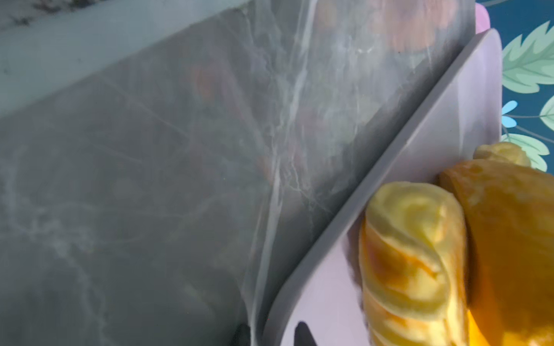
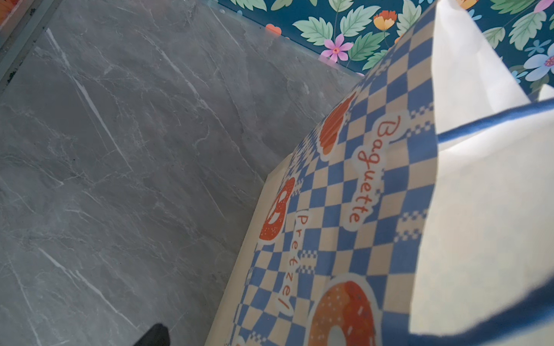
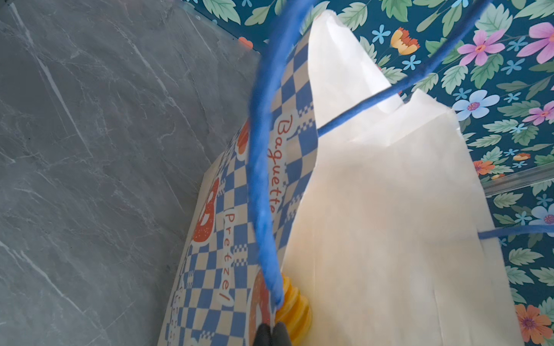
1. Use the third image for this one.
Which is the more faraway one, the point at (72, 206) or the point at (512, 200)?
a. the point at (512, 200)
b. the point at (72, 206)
a. the point at (512, 200)
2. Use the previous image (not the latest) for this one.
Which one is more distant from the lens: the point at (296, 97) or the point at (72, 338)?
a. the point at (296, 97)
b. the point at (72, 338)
a. the point at (296, 97)
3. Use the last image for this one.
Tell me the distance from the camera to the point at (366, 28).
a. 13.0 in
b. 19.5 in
b. 19.5 in
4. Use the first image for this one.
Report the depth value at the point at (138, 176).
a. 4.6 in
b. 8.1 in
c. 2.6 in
c. 2.6 in
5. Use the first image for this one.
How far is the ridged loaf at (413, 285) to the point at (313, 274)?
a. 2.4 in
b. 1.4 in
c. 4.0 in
b. 1.4 in
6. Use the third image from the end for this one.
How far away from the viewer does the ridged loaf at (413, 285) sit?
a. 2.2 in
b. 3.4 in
b. 3.4 in
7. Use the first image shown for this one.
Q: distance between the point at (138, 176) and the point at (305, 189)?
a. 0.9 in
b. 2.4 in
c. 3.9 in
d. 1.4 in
b. 2.4 in
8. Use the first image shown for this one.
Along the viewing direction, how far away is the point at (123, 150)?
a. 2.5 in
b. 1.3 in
a. 2.5 in
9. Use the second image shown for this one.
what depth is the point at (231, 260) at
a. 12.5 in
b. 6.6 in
a. 12.5 in
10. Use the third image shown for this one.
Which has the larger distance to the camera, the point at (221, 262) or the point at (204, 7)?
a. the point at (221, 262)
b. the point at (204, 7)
b. the point at (204, 7)
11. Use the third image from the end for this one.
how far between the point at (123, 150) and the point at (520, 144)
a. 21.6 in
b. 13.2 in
b. 13.2 in
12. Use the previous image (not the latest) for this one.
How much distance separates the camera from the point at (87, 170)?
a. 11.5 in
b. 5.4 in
a. 11.5 in
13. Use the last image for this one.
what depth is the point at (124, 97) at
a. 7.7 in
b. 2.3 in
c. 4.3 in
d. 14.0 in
d. 14.0 in
